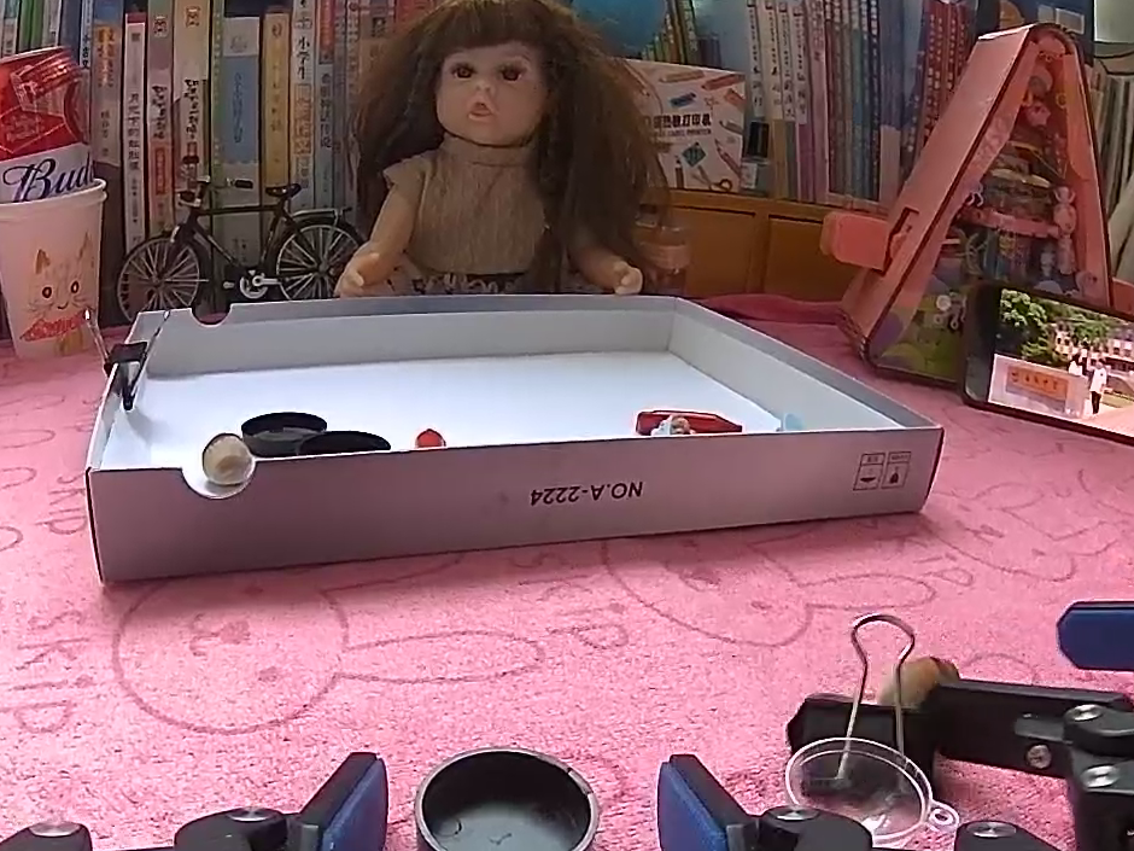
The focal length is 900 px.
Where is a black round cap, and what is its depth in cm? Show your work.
Position in the image: (504, 821)
Edges: (416, 828), (595, 828)
Apparent size = 595 - 416 = 179 px
Actual size: about 3.3 cm
Depth = focal length * actual size / apparent size = 900 * 3.3 / 179 = 16.6 cm
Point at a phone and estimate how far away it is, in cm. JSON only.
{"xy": [1047, 359], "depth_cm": 47.5}
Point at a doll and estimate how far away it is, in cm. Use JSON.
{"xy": [504, 146], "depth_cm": 49.6}
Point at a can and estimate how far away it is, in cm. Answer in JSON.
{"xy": [35, 103], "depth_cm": 39.3}
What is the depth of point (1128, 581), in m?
0.293
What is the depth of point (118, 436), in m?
0.303
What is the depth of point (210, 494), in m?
0.237
